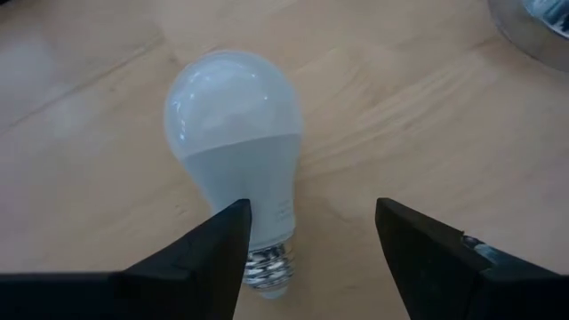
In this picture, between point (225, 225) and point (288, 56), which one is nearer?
point (225, 225)

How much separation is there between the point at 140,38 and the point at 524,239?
0.23 meters

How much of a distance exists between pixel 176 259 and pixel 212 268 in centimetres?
1.0

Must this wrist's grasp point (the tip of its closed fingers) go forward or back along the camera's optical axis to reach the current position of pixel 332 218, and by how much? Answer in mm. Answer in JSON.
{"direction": "forward", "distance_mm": 27}

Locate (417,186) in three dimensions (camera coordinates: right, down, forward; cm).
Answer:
(6.2, 1.1, 13.5)

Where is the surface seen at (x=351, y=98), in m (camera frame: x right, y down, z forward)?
(0.034, -0.033, 0.150)

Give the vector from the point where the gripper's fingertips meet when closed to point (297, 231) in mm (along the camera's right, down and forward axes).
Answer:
(-5, 14, 27)

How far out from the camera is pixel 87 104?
168mm

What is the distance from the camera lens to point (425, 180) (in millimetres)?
135

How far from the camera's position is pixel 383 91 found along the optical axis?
148 millimetres

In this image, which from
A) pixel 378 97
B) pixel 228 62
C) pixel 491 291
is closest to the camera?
pixel 491 291

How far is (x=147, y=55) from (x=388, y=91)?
0.14 meters

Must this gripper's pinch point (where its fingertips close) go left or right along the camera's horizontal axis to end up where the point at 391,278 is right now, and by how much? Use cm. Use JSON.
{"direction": "right", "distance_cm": 3.6}

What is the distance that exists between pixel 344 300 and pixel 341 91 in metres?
0.10

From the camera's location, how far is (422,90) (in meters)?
0.15

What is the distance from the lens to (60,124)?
0.17 metres

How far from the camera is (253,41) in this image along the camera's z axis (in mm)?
165

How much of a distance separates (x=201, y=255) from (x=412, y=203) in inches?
4.10

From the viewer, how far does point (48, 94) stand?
17.3 cm

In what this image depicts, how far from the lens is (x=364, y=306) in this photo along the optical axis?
0.12 metres

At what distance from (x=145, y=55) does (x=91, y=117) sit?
4.8 centimetres

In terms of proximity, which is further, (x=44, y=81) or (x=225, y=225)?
(x=44, y=81)

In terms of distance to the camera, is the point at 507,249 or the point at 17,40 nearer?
the point at 507,249

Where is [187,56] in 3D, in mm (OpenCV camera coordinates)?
(-58, -62, 168)

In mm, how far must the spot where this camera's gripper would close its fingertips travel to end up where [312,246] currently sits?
32

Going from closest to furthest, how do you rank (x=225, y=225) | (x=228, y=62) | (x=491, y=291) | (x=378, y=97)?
(x=491, y=291) → (x=225, y=225) → (x=228, y=62) → (x=378, y=97)

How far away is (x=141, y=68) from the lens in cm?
16.9
